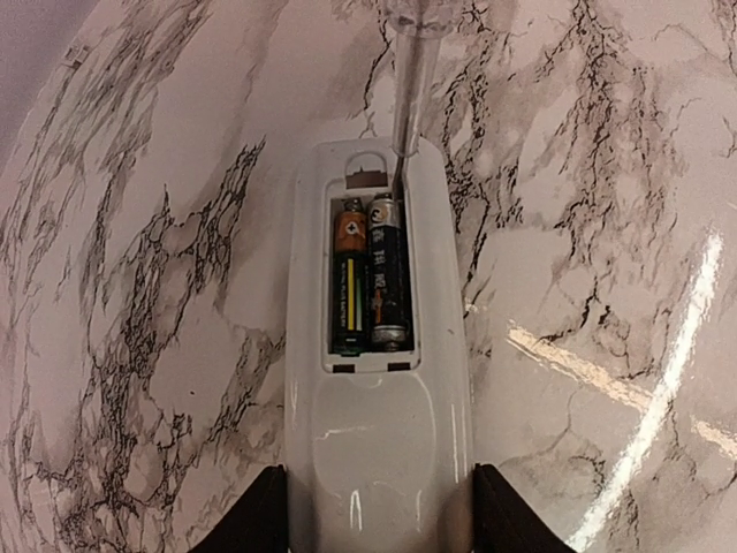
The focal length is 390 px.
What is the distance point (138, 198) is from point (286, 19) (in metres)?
0.12

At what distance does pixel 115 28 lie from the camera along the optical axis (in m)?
0.22

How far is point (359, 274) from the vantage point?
104 mm

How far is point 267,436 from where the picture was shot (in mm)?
136

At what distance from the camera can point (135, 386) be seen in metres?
0.16

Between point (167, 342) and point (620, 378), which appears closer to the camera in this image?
point (620, 378)

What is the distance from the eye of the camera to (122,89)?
7.77 inches

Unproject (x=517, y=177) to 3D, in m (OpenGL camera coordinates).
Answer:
(0.049, 0.037, -0.126)

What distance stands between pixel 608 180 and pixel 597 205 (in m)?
0.01

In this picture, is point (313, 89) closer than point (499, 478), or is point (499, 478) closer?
point (499, 478)

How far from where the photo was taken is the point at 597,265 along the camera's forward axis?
0.11 meters

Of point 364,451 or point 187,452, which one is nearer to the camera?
point 364,451

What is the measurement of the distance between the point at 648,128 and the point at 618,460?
0.394 ft

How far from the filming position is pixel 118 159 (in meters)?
0.18

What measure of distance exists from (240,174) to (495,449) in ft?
0.48

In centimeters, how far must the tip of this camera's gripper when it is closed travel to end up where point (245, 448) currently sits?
7.0

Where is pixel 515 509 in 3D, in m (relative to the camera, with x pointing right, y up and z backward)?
(0.029, -0.046, -0.067)

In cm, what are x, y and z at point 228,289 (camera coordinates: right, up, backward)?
(-5.9, -0.2, -14.9)

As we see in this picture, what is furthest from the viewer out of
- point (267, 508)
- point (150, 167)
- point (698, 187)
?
point (150, 167)

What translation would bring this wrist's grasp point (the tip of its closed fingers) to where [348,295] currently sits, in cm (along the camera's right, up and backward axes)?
(-0.8, 5.0, -0.9)

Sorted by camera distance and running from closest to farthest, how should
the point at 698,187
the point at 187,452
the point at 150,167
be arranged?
the point at 698,187 < the point at 187,452 < the point at 150,167

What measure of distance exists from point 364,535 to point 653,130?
0.16 m

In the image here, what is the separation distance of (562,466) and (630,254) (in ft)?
0.24

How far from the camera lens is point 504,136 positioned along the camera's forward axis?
0.13m

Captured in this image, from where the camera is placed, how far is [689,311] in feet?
0.34

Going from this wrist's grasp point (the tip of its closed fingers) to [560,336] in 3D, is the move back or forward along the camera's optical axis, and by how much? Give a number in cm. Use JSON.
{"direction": "forward", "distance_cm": 2.2}

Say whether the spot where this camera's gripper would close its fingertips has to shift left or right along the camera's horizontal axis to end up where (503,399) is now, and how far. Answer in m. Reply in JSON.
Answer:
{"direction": "right", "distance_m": 0.040}
